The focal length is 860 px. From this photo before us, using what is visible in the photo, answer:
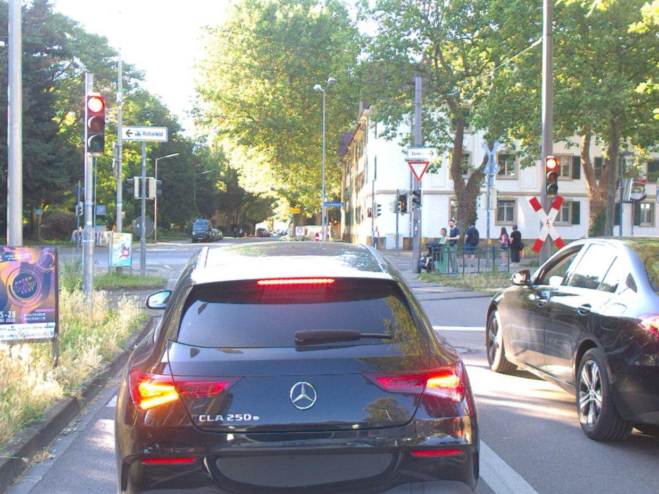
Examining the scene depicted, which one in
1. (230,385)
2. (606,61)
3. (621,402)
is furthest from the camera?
(606,61)

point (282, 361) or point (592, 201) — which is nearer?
point (282, 361)

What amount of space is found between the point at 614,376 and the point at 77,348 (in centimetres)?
539

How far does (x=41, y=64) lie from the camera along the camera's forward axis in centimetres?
5762

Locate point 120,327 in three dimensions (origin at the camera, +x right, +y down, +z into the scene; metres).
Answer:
(-2.75, 1.01, 11.18)

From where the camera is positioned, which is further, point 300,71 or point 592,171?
point 300,71

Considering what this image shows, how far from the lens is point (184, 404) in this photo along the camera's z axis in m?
3.68

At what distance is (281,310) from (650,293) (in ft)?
10.3

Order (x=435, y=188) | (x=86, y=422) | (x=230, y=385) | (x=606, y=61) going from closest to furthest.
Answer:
(x=230, y=385)
(x=86, y=422)
(x=606, y=61)
(x=435, y=188)

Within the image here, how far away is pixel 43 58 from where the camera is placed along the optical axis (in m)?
60.6

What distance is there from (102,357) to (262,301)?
5.65 metres

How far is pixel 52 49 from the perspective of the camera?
200 feet

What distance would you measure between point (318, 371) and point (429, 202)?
183 ft

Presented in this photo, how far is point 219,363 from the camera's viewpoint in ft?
11.9

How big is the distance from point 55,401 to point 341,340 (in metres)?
4.00

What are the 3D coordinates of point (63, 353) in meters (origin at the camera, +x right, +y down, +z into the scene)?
(-2.59, 0.99, 8.25)

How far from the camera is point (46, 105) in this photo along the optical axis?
199ft

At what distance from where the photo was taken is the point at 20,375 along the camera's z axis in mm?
7377

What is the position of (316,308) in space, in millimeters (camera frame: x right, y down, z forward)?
(-59, 270, 3942)

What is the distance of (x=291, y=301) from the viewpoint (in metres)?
4.06

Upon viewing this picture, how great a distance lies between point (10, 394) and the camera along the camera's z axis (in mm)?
6452

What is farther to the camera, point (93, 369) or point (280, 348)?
point (93, 369)

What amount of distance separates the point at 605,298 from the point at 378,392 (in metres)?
3.48
